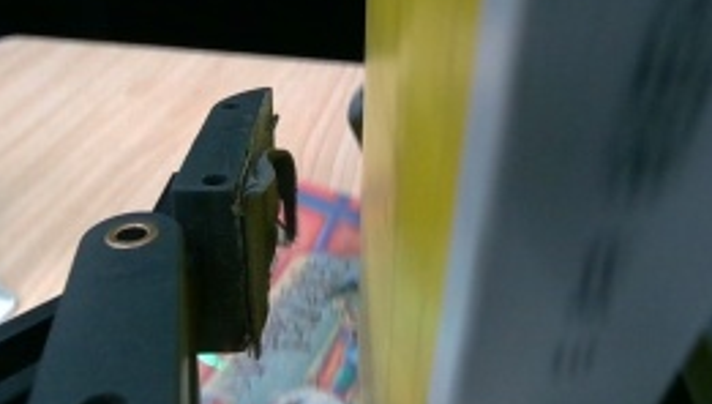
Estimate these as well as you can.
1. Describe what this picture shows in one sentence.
A black gripper finger with a worn pad is seen close up beside a large, blurry yellow and grey object, with a light wooden surface and a colourful patterned item behind them.
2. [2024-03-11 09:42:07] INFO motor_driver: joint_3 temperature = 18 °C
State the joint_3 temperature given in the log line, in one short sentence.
The joint_3 temperature is 18 °C.
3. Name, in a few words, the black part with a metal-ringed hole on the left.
A robot gripper finger
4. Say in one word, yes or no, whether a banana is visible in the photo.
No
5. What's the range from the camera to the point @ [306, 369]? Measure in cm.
20.3 centimetres
